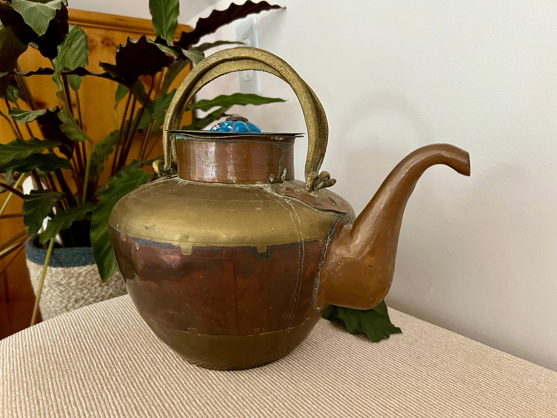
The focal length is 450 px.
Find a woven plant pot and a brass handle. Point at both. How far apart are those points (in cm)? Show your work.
Woven plant pot: pixel (68, 279), depth ≈ 65.0 cm
Brass handle: pixel (241, 64), depth ≈ 41.7 cm
Gap in the image plane ≈ 35.4 cm
Depth gap = 65.0 - 41.7 = 23.3 cm
Distance = √(gap in the image plane² + depth gap²) = √(35.4² + 23.3²) = 42.4 cm
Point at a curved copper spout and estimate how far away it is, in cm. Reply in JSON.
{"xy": [377, 234], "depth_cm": 38.7}
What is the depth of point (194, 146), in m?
0.407
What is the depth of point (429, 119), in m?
0.511
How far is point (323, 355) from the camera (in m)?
0.452
